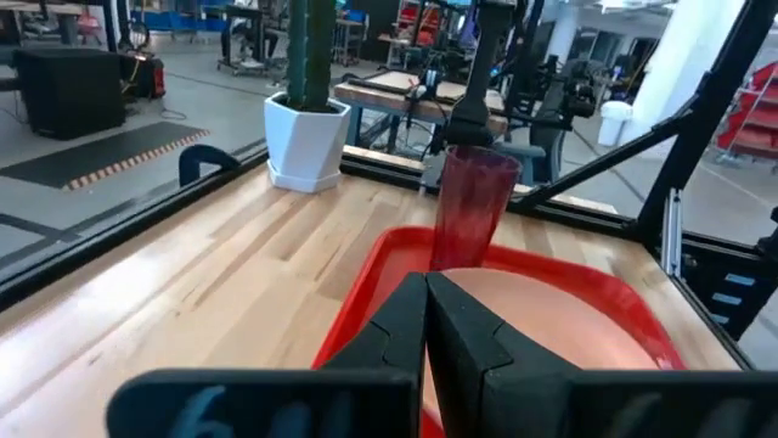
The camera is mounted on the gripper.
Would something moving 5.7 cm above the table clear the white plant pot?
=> no
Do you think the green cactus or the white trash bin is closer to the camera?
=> the green cactus
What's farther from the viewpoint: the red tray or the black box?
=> the black box
